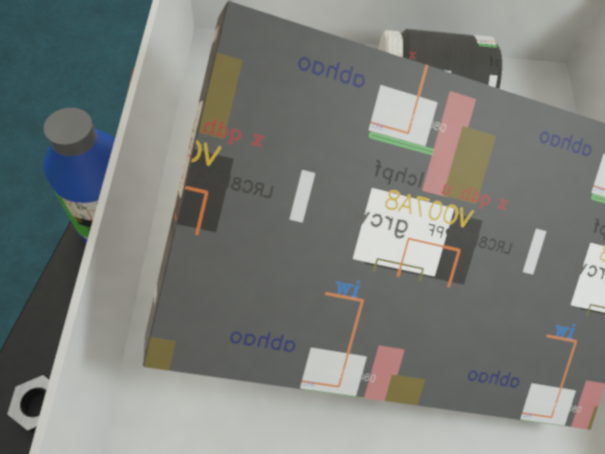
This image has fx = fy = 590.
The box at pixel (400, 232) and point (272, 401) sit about 173 mm from each other.
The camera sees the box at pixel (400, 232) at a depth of 337 mm.
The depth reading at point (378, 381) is 351 mm.
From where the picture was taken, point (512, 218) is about 353 mm away.
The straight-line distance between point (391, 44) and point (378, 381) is 295 mm.
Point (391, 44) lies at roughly 506 mm from the camera.
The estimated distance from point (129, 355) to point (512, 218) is 289 mm.
